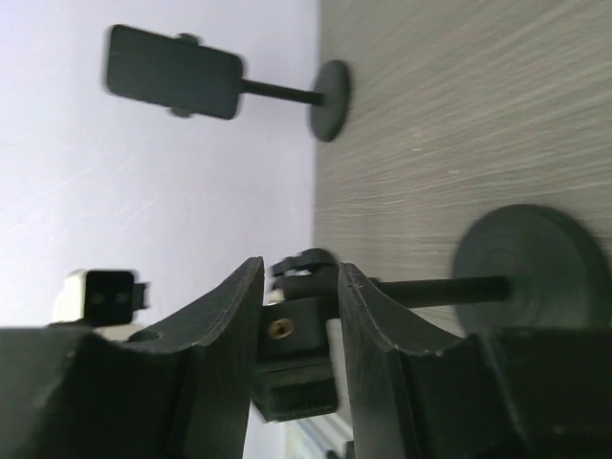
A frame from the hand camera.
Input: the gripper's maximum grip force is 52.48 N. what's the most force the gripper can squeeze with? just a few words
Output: 52.48 N
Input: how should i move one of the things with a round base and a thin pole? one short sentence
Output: grip it firmly by the pole and keep it level so it doesn't tip over.
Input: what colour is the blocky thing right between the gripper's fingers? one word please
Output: black
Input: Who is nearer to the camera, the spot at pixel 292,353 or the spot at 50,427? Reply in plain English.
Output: Of the spot at pixel 292,353 and the spot at 50,427, the camera is closer to the spot at 50,427.
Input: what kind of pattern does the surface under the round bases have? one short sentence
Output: it has a streaky, wood-like grain.
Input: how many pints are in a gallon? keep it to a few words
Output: eight pints
